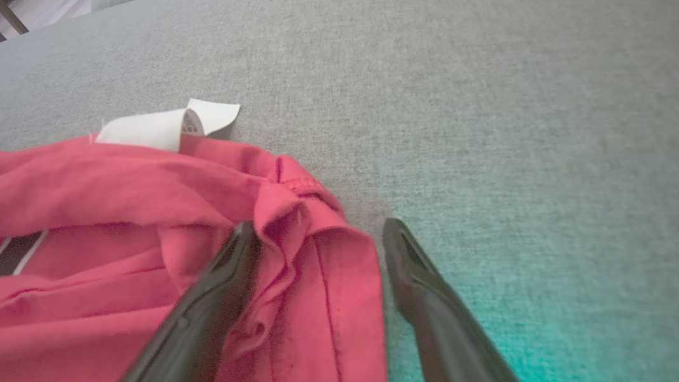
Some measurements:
the point at (586, 311)-to-point at (516, 80) depth gap:
4.8 centimetres
foreground pick, the point at (123, 299) vs the point at (161, 31):
the point at (123, 299)
camera-to-bunched red hem @ (340, 306) distance:
8.8 centimetres
the point at (28, 314) camera depth:
9.3 centimetres
the point at (528, 345) observed depth:
8.1 centimetres
measured depth of the point at (284, 265):
9.2 centimetres
